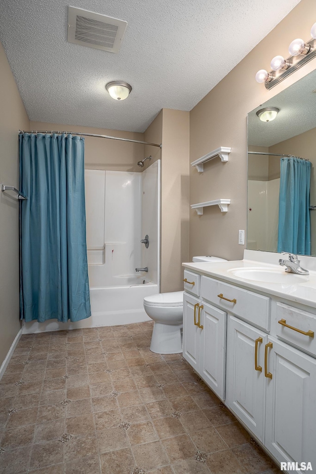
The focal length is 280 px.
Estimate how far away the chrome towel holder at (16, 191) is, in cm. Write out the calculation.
Edges: (0, 185), (26, 197)
Real size ≈ 22.2 cm
Apparent size = √((26 - 0)² + (197 - 185)²) = 29 px
Depth = focal length × real size / apparent size = 280 × 22.2 / 29 = 214.3 cm
